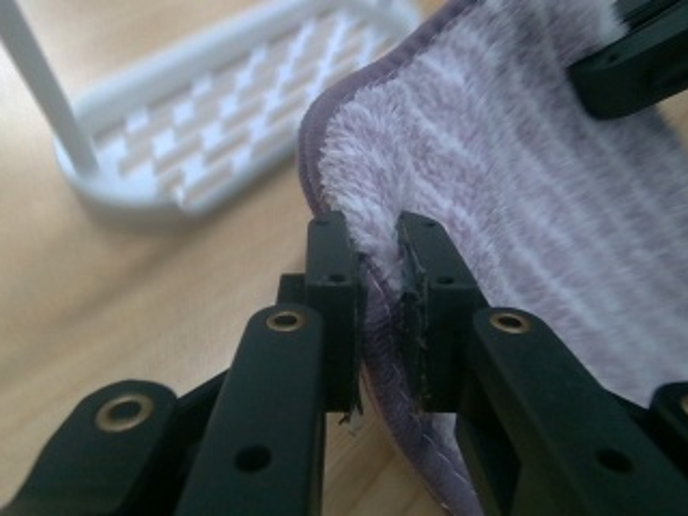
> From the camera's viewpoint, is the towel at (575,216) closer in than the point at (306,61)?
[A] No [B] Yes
B
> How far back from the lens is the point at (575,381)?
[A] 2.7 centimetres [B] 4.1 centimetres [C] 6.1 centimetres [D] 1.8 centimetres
C
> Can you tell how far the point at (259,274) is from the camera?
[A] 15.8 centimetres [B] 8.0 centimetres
A
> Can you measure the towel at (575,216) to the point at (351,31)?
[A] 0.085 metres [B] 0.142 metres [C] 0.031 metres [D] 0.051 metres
B
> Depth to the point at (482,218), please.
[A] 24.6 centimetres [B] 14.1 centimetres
B
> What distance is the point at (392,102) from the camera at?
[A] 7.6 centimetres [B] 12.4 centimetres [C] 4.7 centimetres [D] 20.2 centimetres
B
